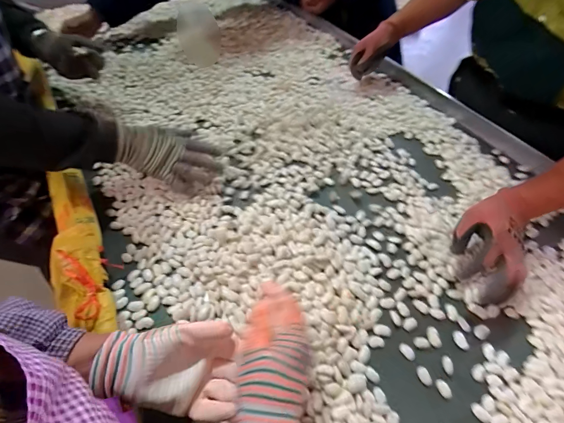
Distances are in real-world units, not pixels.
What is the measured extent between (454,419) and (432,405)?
0.084 feet

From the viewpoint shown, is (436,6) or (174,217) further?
(436,6)

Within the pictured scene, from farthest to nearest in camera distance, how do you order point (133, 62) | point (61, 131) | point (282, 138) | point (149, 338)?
point (133, 62)
point (282, 138)
point (61, 131)
point (149, 338)

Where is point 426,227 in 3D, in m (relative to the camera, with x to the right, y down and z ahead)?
(0.245, 0.027, 0.539)

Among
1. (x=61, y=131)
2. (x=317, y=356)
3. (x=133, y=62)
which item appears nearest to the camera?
(x=317, y=356)

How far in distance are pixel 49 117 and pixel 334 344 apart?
53.3 cm

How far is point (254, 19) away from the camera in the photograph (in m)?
1.004

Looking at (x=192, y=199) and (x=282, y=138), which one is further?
(x=282, y=138)

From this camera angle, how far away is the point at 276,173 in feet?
2.069

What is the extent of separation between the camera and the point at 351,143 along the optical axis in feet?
2.252

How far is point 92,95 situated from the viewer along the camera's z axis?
0.786m

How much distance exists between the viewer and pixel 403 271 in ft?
1.632

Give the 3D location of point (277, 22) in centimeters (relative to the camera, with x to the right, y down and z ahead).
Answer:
(-1.3, -59.4, 99.9)

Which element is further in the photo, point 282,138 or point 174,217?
point 282,138

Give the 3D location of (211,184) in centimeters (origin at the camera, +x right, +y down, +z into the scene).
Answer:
(-13.0, -5.0, 58.7)

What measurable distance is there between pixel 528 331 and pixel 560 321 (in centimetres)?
4.6

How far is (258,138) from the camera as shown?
689 millimetres

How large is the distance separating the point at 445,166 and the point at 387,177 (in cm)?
12.9

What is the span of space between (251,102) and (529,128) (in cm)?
59.6

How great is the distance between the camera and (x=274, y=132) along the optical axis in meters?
0.699

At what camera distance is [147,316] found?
44.7 cm

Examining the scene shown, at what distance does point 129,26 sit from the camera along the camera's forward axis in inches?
39.61

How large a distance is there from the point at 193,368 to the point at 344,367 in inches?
7.40
